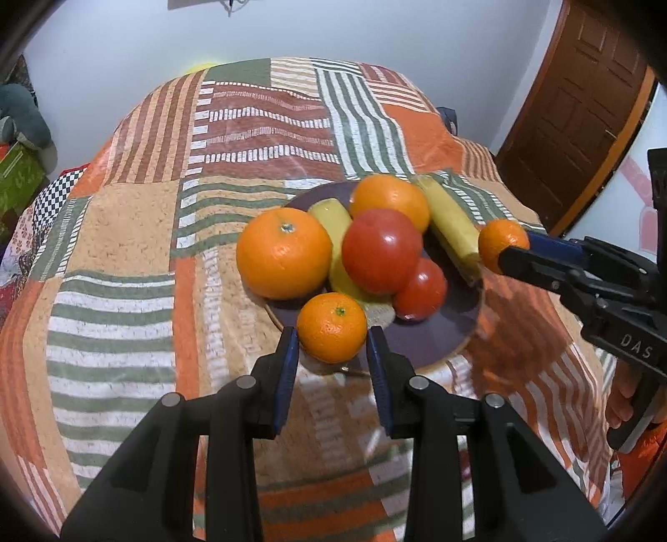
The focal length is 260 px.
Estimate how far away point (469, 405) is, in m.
0.07
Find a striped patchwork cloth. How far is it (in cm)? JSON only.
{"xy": [124, 233], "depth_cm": 19.0}
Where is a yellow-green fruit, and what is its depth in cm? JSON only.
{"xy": [331, 217], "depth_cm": 20.1}
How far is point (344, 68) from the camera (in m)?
0.42
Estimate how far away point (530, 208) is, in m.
1.54
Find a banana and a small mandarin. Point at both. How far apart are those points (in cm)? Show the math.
Banana: at (450, 220), depth ≈ 20.0 cm
Small mandarin: at (331, 327), depth ≈ 11.0 cm
Gap in the image plane ≈ 12.1 cm
Depth gap = 20.0 - 11.0 = 9.0 cm
Straight-line distance = sqrt(gap in the image plane^2 + depth gap^2) = sqrt(12.1^2 + 9.0^2) = 15.1 cm
